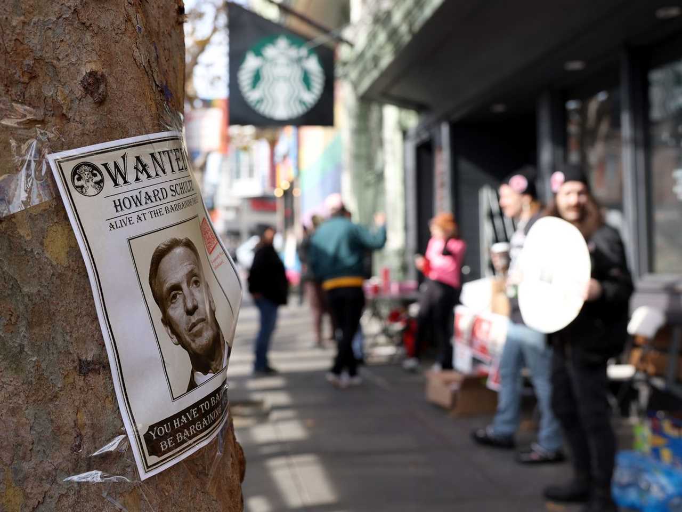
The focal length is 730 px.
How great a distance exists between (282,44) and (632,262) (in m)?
4.54

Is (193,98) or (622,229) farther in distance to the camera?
(193,98)

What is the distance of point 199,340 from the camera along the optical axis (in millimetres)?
1340

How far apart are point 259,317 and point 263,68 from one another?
299cm

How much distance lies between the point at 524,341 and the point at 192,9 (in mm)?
7179

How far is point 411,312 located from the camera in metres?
10.3

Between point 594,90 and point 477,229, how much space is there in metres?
3.49

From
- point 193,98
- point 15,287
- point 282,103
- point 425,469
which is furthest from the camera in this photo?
point 193,98

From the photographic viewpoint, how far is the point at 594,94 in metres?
8.49

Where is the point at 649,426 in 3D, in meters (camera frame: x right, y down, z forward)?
(1.95, 1.07, 4.61)

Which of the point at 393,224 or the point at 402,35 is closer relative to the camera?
the point at 402,35

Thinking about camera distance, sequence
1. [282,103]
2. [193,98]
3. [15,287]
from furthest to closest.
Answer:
[193,98], [282,103], [15,287]

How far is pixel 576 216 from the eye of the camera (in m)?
3.91

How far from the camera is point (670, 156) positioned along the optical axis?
270 inches

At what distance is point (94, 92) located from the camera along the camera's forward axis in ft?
4.09

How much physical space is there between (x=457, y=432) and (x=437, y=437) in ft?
0.86

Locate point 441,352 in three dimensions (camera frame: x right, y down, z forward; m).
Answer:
(1.15, 1.09, 8.34)

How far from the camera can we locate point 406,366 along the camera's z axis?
9109 millimetres

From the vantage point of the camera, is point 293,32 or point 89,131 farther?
point 293,32

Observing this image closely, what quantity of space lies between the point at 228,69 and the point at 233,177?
52.7m

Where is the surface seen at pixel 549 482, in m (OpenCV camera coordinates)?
(1.34, 1.45, 4.70)

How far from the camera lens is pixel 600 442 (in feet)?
12.6

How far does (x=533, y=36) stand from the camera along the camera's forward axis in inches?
313
